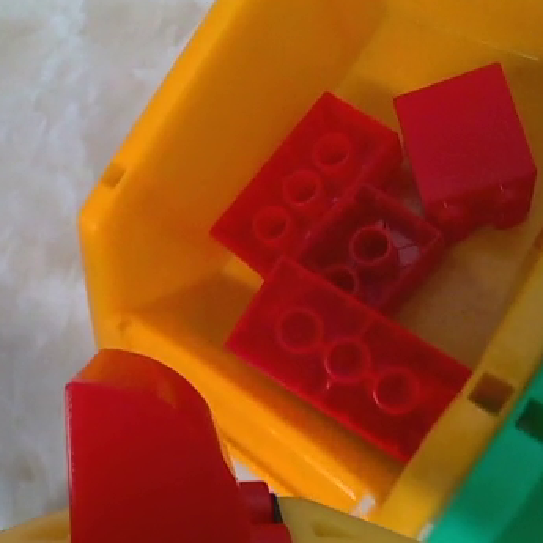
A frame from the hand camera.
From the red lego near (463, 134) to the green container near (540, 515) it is 115 millimeters.
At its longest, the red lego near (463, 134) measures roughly 48 millimeters.
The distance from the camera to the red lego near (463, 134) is 184 millimeters.
